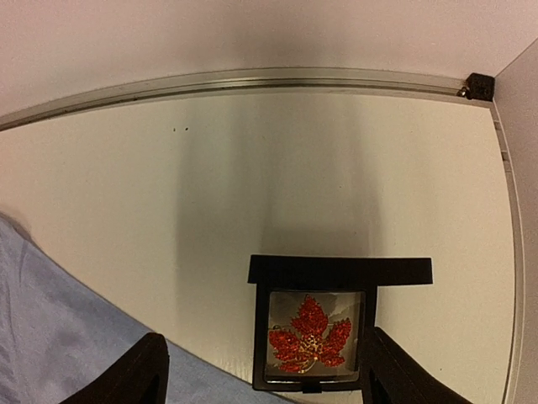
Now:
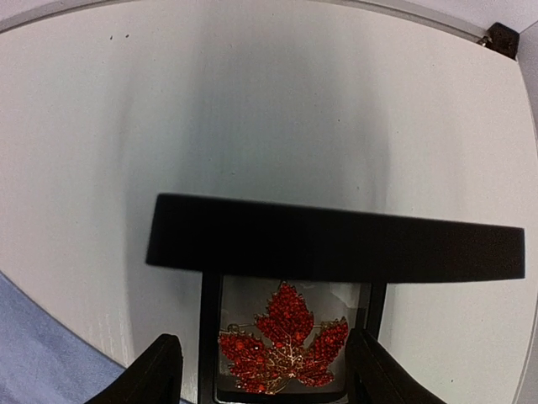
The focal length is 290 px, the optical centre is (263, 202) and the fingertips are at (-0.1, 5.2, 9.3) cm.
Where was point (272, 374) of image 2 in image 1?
[303, 358]
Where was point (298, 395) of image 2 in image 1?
[320, 374]
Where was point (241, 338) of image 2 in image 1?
[282, 333]
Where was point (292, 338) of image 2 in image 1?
[315, 332]
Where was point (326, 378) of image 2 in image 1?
[339, 360]
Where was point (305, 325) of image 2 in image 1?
[322, 322]
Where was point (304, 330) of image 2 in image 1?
[322, 326]
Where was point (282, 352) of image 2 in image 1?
[309, 341]
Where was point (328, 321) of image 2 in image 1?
[337, 321]
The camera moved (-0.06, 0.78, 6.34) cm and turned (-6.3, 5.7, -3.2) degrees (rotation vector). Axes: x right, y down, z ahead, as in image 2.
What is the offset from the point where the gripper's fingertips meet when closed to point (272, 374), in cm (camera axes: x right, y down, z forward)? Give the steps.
Match in image 1: (303, 358)
Lens distortion: large, but it has little effect on this depth
Without the rotation = (303, 358) rotated by (6.3, -5.7, 3.2) degrees = (265, 319)
Parallax in y = 319 - 374 = -55 px
Pixels from centre = 319 - 202 = 117 px
Depth = (focal length * move down - pixels from centre * move ahead) / parallax = (290 * 0.78 - 117 * 6.34) / (-55) = (226.2 - 741.78) / (-55) = -515.58 / (-55) = 9.4 cm
Right of the camera ~ 0.4 cm
Down from the camera ~ 6.3 cm
From the fingertips = (right, down, depth) - fingertips = (0.4, 6.3, 9.4) - (-0.1, 5.2, 9.3) = (0.5, 1.1, 0.1) cm
If I closed now, would that point be between the fingertips? maybe
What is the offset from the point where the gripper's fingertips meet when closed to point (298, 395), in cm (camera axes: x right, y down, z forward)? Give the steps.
Match in image 1: (320, 374)
Lens distortion: large, but it has little effect on this depth
Without the rotation = (320, 374) rotated by (6.3, -5.7, 3.2) degrees = (280, 333)
Parallax in y = 333 - 395 = -62 px
Pixels from centre = 333 - 202 = 131 px
Depth = (focal length * move down - pixels from centre * move ahead) / parallax = (290 * 0.78 - 131 * 6.34) / (-62) = (226.2 - 830.54) / (-62) = -604.34 / (-62) = 9.7 cm
Right of the camera ~ 1.4 cm
Down from the camera ~ 7.7 cm
From the fingertips = (right, down, depth) - fingertips = (1.4, 7.7, 9.7) - (-0.1, 5.2, 9.3) = (1.5, 2.5, 0.4) cm
If I closed now, would that point be between the fingertips? no
